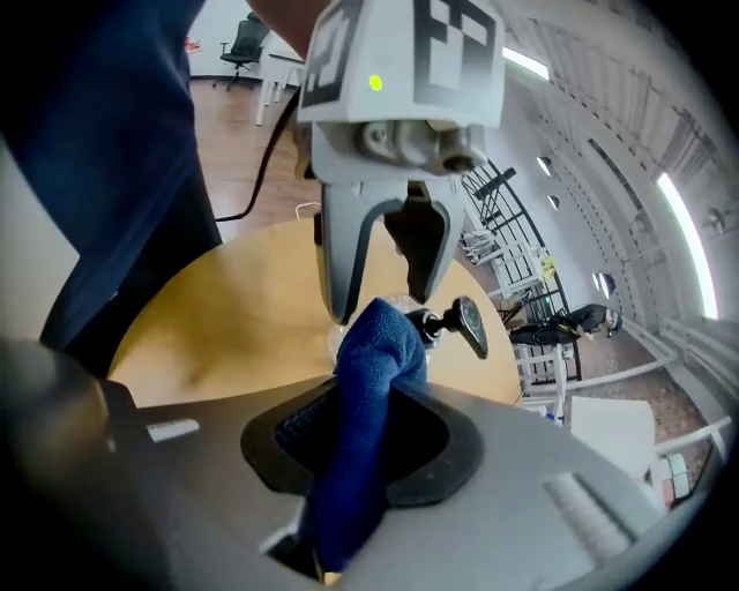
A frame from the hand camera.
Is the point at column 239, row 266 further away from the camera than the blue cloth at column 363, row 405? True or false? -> true
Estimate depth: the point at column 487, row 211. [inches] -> 108.7
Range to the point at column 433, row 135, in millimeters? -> 66
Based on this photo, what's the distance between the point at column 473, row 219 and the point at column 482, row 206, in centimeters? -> 64.1
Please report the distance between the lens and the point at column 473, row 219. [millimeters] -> 2601
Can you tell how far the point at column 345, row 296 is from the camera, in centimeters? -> 11.1
